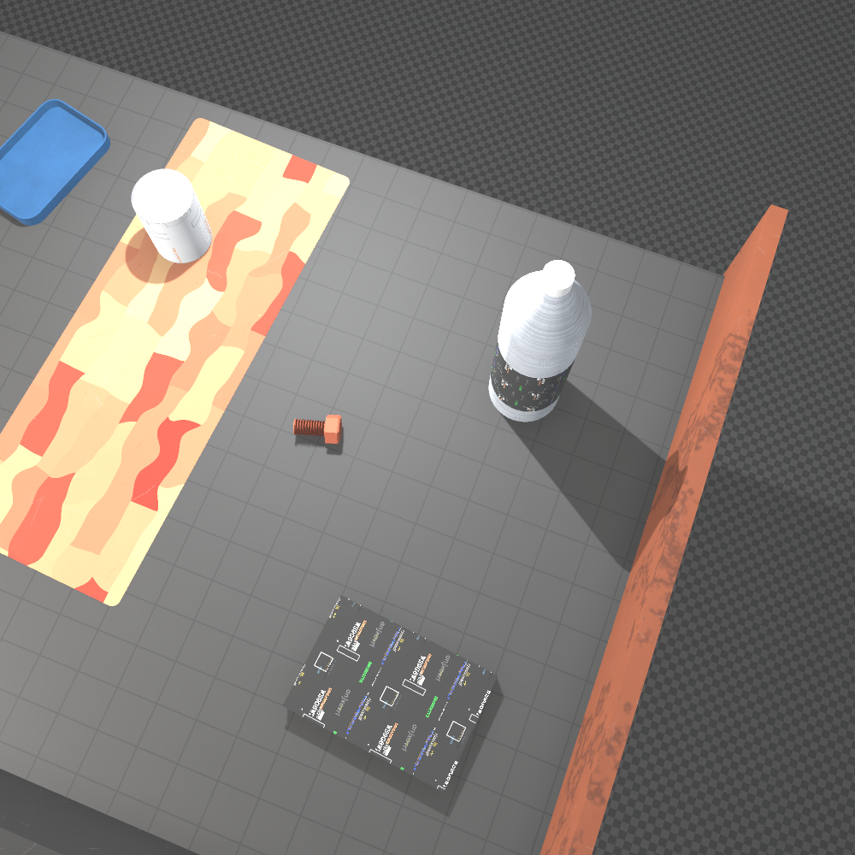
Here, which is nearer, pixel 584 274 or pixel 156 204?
pixel 156 204

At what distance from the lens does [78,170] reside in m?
1.22

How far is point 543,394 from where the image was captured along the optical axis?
3.422ft

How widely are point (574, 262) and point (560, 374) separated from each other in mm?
263

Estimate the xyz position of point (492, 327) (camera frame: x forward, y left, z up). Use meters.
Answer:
(1.174, -0.083, 0.127)

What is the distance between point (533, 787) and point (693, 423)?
43.6cm

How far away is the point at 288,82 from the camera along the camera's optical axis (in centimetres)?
229.2

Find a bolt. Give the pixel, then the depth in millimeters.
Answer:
(321, 427), 1110 millimeters

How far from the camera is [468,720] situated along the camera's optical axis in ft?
3.32

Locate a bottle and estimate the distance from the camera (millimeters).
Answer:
(538, 341), 908 millimeters

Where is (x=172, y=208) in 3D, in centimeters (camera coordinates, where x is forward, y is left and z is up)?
(109.8, 30.2, 25.9)

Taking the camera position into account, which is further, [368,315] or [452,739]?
[368,315]

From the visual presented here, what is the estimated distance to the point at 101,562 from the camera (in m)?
1.08

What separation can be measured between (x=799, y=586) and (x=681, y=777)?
1.517 feet

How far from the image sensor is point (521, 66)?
2307mm

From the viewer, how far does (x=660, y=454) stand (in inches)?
44.30

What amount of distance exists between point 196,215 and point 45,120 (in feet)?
1.03

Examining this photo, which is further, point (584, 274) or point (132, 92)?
point (132, 92)

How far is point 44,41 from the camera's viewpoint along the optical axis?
7.631ft
